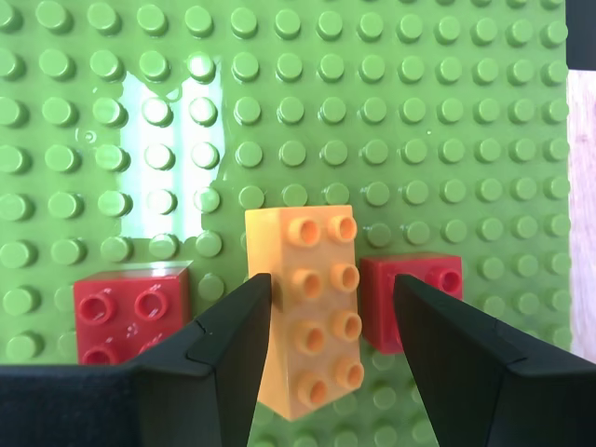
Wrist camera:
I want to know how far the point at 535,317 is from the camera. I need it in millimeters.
157 mm.
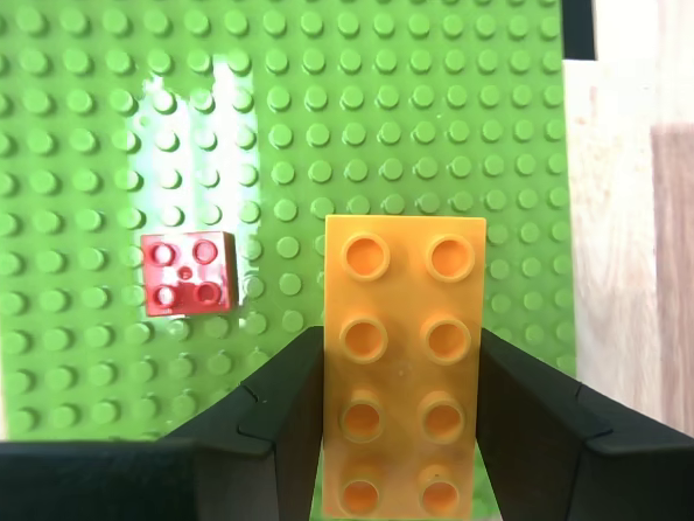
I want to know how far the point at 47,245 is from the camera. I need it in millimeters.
192 mm.
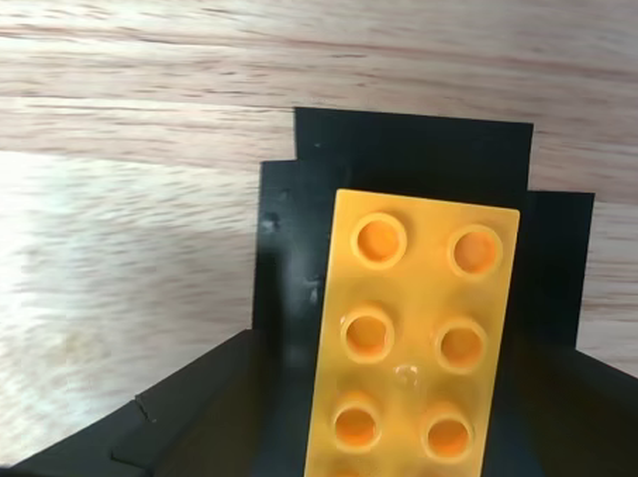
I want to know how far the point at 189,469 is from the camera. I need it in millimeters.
67 mm.
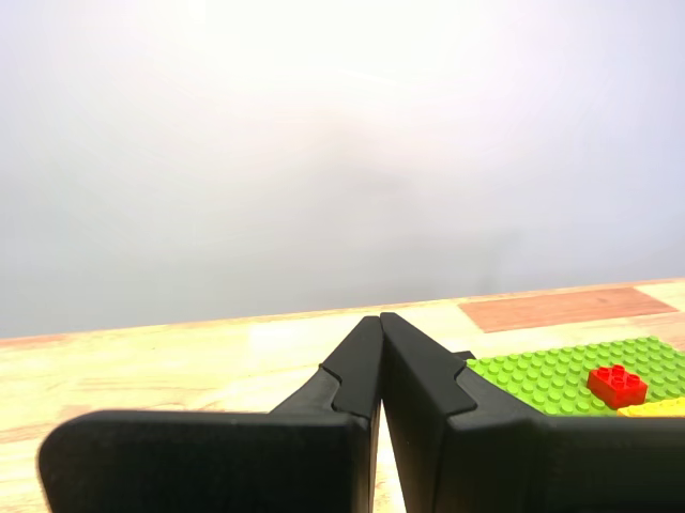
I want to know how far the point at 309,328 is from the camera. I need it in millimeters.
496 mm.
